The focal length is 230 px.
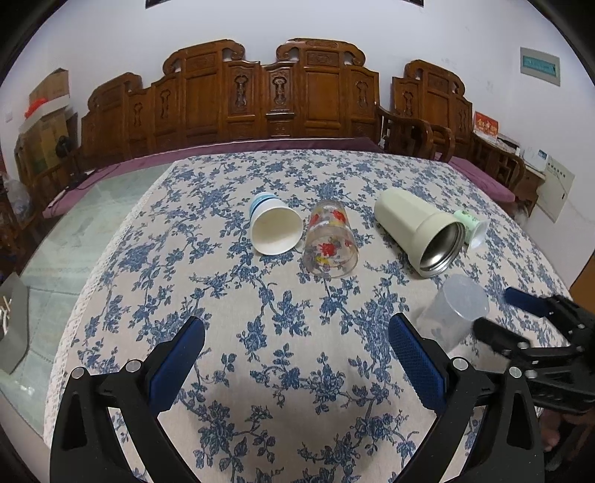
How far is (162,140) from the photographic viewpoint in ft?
3.666

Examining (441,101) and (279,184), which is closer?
(279,184)

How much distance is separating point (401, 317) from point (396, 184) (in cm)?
49.1

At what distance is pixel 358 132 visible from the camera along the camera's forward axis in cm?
119.8

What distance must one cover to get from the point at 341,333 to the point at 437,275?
17.7 centimetres

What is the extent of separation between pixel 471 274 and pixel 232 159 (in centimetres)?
64.5

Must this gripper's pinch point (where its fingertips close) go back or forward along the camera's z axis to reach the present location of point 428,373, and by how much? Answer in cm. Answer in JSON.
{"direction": "back", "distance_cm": 6.3}

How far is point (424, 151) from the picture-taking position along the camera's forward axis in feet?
2.464

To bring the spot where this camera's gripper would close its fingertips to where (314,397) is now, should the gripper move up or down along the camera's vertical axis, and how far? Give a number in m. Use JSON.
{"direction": "down", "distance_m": 0.095}

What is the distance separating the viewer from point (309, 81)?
104.0 centimetres

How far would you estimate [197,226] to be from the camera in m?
0.362

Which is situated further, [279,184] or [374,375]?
[279,184]

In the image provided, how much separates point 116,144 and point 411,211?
173.1cm

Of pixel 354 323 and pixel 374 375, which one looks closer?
pixel 374 375

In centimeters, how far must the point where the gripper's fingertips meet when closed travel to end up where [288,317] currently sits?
11.6

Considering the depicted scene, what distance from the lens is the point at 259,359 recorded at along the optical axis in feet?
0.665

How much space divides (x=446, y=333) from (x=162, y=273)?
13.59 inches

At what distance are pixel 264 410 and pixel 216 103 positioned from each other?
1.415 meters

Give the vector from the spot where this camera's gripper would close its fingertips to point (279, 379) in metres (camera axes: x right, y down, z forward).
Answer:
(-0.016, 0.083, 0.058)

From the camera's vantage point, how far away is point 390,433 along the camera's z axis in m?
0.144

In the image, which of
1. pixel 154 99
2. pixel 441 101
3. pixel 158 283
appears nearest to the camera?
pixel 158 283

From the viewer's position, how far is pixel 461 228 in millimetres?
248

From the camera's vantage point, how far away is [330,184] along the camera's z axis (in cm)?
48.1

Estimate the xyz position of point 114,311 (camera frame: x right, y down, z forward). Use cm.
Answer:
(-24.3, 7.8, 22.5)

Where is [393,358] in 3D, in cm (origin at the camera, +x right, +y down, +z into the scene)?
(9.9, 10.8, 20.2)

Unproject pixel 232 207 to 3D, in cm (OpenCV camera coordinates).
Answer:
(-11.9, -8.2, 40.2)

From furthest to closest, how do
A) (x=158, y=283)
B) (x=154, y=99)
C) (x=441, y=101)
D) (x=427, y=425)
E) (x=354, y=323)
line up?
(x=441, y=101), (x=154, y=99), (x=158, y=283), (x=354, y=323), (x=427, y=425)
